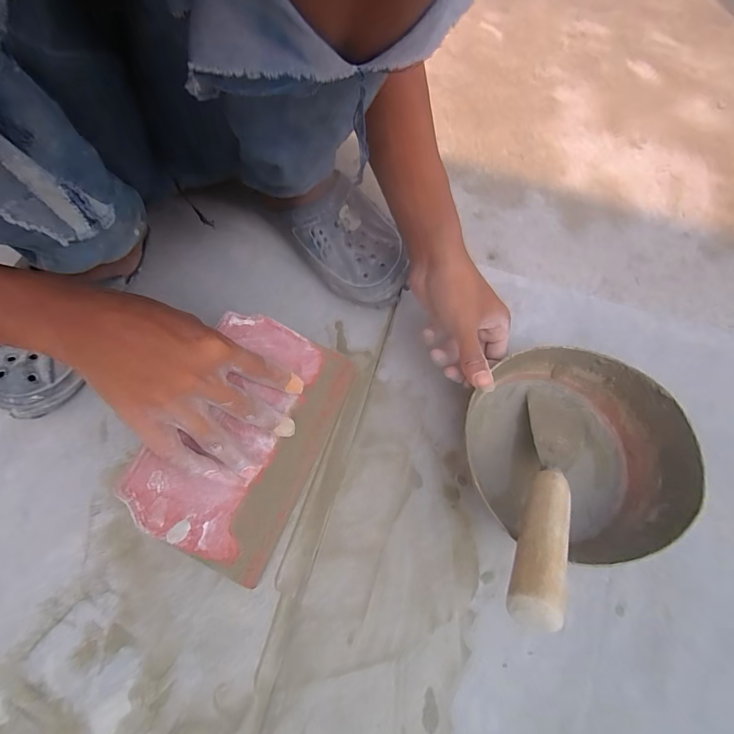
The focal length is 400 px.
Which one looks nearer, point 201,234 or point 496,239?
point 201,234

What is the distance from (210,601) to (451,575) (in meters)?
0.209

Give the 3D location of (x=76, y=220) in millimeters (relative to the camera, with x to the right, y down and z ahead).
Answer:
(-141, -71, 190)

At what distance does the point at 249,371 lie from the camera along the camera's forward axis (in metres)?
0.301

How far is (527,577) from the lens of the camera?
0.258m

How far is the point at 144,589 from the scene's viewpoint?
0.339m

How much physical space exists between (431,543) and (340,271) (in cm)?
28.6

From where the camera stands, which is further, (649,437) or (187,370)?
(649,437)

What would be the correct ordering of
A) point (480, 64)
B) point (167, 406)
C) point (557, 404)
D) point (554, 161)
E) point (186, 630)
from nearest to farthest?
1. point (167, 406)
2. point (186, 630)
3. point (557, 404)
4. point (554, 161)
5. point (480, 64)

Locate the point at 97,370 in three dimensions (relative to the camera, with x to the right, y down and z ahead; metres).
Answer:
(-0.174, 0.002, 0.256)

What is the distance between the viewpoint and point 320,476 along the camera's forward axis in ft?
1.257

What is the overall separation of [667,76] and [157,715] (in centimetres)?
109.5

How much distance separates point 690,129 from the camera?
0.631 meters

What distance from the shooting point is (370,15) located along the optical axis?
0.186 metres

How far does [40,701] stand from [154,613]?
3.62 inches

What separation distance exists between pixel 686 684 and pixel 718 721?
0.031 m

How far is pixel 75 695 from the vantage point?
12.20 inches

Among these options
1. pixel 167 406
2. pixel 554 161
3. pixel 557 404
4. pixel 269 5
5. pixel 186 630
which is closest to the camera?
pixel 269 5

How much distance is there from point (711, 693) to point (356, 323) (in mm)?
451

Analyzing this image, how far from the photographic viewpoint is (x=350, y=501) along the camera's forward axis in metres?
0.374

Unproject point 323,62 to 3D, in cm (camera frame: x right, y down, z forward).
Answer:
(-2.1, -15.1, 19.5)

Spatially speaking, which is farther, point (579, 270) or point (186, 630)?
point (579, 270)

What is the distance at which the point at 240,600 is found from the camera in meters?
0.339
